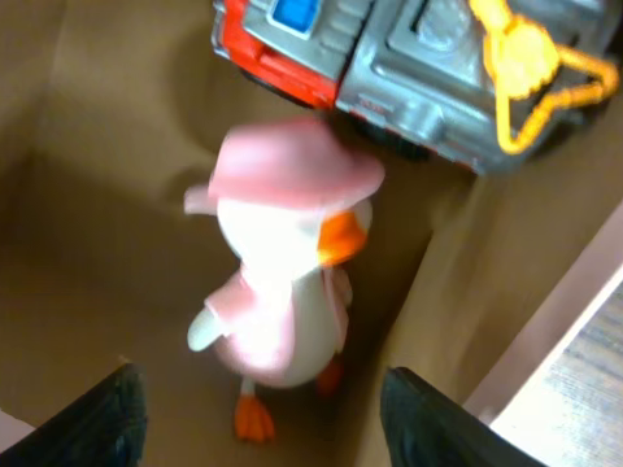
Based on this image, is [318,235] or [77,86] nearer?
[318,235]

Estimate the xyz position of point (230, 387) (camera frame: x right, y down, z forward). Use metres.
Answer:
(-0.035, 0.067, 0.181)

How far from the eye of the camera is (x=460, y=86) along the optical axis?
0.108m

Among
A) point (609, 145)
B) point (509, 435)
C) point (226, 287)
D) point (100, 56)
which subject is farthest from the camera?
point (509, 435)

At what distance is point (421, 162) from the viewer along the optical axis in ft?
0.564

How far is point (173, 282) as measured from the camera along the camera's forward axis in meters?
0.202

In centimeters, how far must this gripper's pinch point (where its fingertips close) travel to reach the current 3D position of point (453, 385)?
4.6

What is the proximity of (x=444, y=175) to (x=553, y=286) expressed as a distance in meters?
0.092

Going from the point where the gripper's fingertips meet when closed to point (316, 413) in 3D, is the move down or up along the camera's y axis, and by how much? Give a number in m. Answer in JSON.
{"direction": "down", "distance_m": 0.046}

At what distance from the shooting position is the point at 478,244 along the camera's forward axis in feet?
0.444

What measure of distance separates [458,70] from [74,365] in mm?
163

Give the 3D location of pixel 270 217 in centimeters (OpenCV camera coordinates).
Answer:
(-1.3, -0.5, 13.2)

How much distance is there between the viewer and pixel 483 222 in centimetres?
14.1

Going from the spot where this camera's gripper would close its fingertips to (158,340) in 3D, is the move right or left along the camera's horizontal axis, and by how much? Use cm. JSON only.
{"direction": "left", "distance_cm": 5.9}

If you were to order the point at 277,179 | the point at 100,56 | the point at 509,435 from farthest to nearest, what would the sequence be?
1. the point at 509,435
2. the point at 100,56
3. the point at 277,179

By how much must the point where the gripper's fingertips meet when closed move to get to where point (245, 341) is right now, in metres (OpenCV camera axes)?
(-0.014, 0.005, 0.059)

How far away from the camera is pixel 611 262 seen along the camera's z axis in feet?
0.257

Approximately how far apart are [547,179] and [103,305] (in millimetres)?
181

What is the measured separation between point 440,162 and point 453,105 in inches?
2.52

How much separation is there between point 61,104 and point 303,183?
0.424 ft

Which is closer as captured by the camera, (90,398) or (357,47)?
(90,398)

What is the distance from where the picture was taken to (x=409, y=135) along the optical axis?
0.386 ft

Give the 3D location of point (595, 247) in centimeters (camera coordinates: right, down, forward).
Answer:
(5.1, 0.2, 8.2)

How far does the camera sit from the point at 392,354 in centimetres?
16.4

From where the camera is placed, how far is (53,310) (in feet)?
0.564

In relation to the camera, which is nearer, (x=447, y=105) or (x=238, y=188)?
(x=447, y=105)
